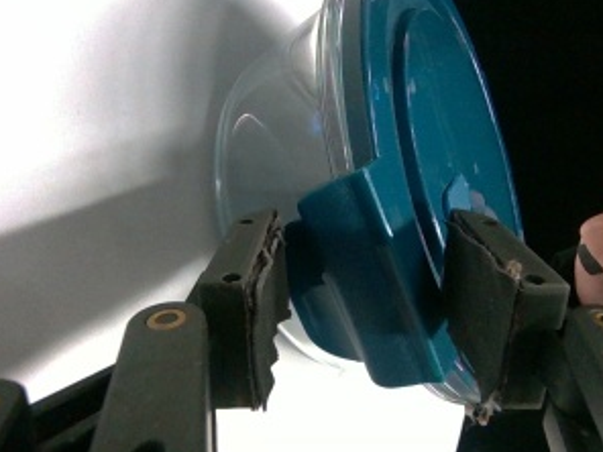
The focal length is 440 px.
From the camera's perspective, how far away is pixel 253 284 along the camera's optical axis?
0.249 ft

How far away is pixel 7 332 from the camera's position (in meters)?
0.09

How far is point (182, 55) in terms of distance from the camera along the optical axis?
0.15 metres

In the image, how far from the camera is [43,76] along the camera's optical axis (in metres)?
0.11

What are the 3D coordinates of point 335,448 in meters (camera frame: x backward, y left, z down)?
(-0.168, -0.013, 0.086)

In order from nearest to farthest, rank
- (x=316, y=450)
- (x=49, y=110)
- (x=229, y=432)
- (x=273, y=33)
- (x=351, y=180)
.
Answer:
(x=351, y=180), (x=49, y=110), (x=229, y=432), (x=316, y=450), (x=273, y=33)

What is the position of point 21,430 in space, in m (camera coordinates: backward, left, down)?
(-0.053, 0.033, 0.024)

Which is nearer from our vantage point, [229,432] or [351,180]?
[351,180]

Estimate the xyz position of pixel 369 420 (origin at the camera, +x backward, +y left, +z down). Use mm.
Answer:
(-191, -30, 85)

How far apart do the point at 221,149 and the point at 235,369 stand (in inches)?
3.47

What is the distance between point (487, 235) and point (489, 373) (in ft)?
0.09

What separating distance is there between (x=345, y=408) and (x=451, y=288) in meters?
0.11

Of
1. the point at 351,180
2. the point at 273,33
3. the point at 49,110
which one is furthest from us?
the point at 273,33

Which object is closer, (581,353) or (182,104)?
(581,353)

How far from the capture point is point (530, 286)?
0.219 feet

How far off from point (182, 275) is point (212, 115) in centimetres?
5.6

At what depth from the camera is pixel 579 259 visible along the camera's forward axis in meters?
0.31

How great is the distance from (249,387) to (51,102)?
0.08 metres

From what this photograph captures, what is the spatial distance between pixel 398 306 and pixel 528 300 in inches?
1.10

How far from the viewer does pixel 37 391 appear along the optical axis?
0.309 feet

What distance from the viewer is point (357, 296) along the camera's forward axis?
3.67 inches

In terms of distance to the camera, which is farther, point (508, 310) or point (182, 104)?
point (182, 104)

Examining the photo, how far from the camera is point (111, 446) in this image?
47mm
